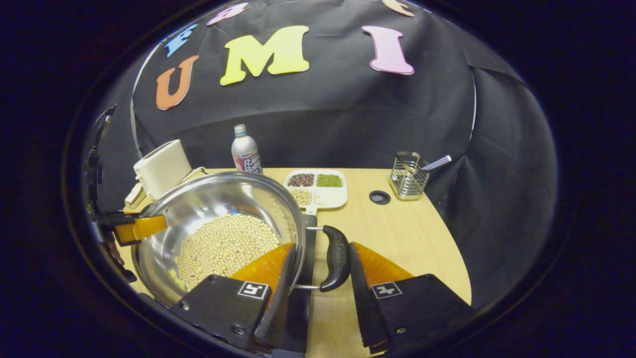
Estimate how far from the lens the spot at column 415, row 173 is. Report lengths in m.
Around 0.311 m.
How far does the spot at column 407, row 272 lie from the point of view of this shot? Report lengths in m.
0.078 m or so.
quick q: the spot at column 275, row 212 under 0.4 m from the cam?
yep
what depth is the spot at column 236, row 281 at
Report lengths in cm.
The camera is 6.5 cm from the spot at column 236, row 281.
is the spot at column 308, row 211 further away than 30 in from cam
nope
